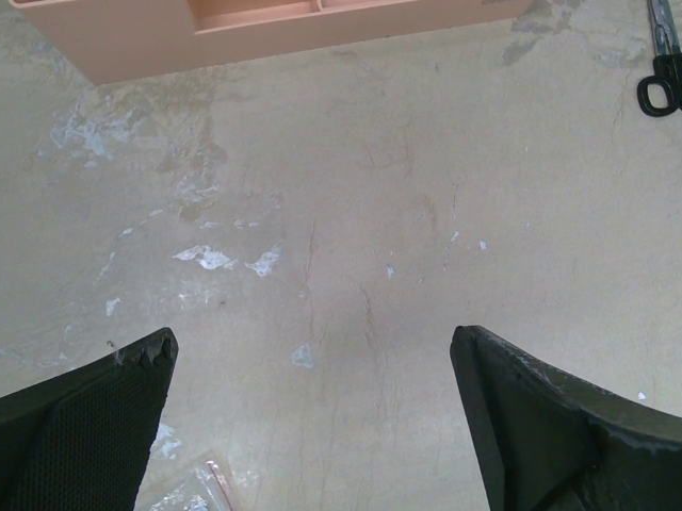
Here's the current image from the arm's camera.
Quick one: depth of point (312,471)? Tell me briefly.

Point (312,471) sits 31.1 centimetres from the camera.

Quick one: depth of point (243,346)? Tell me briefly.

Point (243,346) sits 31.3 centimetres from the camera.

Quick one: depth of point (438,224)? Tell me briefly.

Point (438,224) sits 33.2 centimetres from the camera.

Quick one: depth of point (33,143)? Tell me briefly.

Point (33,143) sits 31.3 centimetres from the camera.

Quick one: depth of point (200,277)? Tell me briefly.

Point (200,277) sits 31.5 centimetres from the camera.

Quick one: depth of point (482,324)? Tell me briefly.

Point (482,324) sits 32.9 centimetres from the camera.

